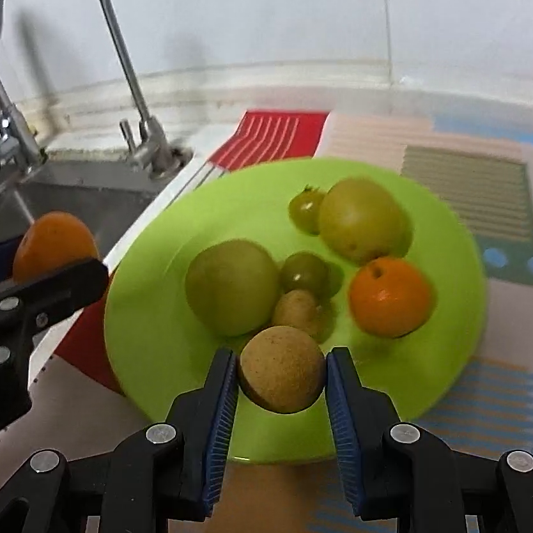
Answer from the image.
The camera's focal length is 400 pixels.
Am I right that the small orange fruit seen at column 390, row 293 is wider than 6 centimetres? Yes or no?
No

Say which is more distant from the camera: the sink tap seen at column 14, row 137 or the small orange fruit seen at column 390, row 293.
The sink tap, it's more distant.

Find the depth of the speckled yellow-brown fruit seen at column 280, row 362. Answer in centimetres.
Roughly 11 centimetres from the viewpoint.

